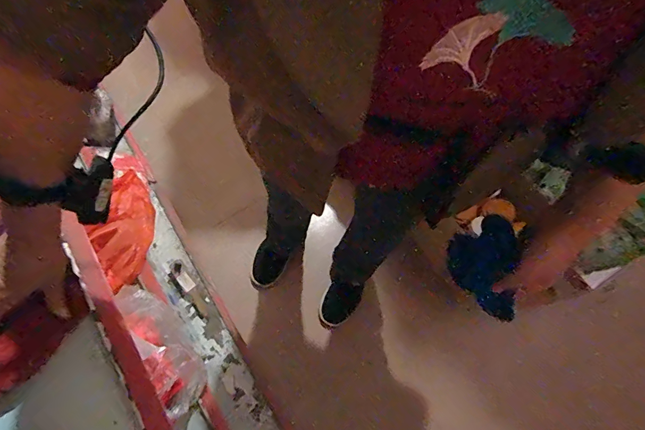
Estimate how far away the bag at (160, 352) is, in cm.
70.9
